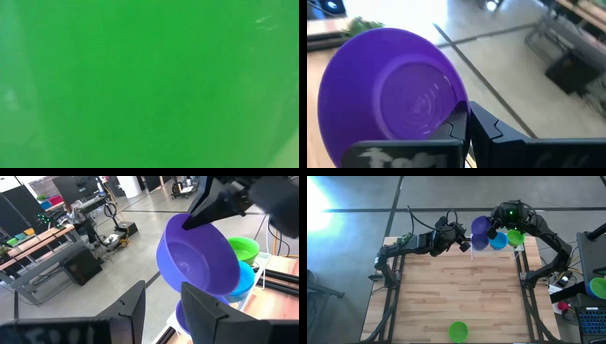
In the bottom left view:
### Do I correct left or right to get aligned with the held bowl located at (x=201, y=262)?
right

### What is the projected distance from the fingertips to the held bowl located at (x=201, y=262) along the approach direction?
12.9 cm

